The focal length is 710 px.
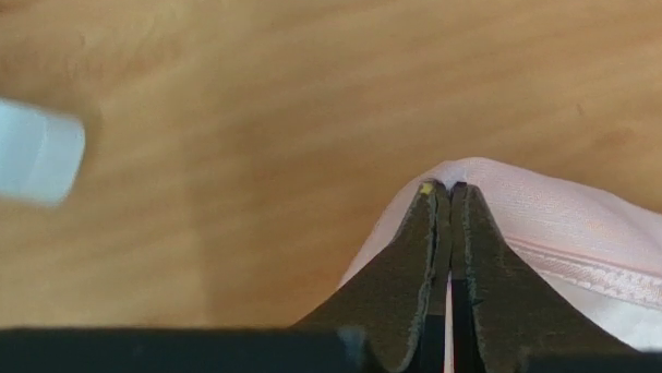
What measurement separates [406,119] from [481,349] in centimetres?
22.6

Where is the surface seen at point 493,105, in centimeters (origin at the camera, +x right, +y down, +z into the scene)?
(7.1, -3.5, 30.0)

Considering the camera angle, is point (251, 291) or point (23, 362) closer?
point (23, 362)

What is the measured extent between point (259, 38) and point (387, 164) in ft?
0.233

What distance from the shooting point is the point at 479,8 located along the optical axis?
0.981ft

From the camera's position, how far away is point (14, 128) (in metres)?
0.244

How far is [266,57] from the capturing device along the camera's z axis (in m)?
0.282

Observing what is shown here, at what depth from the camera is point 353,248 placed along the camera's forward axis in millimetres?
288

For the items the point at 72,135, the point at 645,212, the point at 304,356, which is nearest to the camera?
the point at 304,356

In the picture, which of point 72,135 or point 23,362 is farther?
point 72,135

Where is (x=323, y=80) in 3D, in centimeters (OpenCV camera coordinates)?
(-0.2, -4.3, 28.6)

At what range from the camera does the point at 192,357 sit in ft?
0.115

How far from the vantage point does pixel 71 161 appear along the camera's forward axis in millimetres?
245

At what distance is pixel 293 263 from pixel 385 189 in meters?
0.046

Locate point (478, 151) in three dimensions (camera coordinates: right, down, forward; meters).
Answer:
(0.063, -0.015, 0.298)

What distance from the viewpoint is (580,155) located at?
308 mm

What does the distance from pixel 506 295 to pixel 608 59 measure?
10.08 inches

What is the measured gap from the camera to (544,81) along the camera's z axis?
30.5 centimetres

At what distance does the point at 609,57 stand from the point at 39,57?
0.771 ft

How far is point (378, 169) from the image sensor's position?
0.951ft

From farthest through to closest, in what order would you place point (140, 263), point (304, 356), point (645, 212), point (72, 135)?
point (645, 212) → point (140, 263) → point (72, 135) → point (304, 356)

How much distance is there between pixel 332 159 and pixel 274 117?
2.8 centimetres

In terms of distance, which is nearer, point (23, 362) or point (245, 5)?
point (23, 362)
